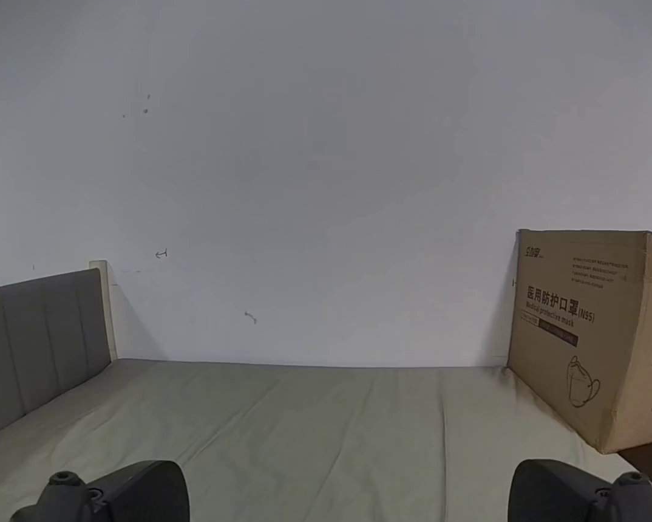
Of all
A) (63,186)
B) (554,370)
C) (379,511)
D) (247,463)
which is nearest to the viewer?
(379,511)

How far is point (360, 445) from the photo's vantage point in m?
0.66

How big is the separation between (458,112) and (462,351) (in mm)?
844

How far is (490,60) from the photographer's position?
3.432ft

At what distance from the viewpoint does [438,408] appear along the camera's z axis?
811mm

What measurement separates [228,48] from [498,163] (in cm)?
105.6

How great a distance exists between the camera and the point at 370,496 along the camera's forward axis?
490mm

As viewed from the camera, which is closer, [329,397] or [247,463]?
[247,463]

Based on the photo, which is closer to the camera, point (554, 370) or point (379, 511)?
point (379, 511)

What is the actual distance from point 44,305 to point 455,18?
1.69 m

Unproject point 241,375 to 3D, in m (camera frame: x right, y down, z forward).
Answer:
(-0.278, 0.364, 1.056)

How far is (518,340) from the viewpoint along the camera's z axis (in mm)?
1051

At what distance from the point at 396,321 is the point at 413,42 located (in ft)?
3.29

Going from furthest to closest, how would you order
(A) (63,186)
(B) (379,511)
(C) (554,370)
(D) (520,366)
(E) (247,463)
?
1. (A) (63,186)
2. (D) (520,366)
3. (C) (554,370)
4. (E) (247,463)
5. (B) (379,511)

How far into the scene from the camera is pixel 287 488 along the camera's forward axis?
20.22 inches

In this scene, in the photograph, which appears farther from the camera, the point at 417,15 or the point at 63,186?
the point at 63,186

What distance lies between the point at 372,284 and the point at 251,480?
29.43 inches

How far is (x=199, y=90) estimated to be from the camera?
113.6 cm

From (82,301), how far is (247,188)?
703 millimetres

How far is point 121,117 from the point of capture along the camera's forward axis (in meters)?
1.16

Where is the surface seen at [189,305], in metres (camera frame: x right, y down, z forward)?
(-0.498, 0.151, 1.183)

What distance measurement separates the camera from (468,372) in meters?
1.06

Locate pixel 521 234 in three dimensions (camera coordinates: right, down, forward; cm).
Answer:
(68.3, -11.3, 109.2)
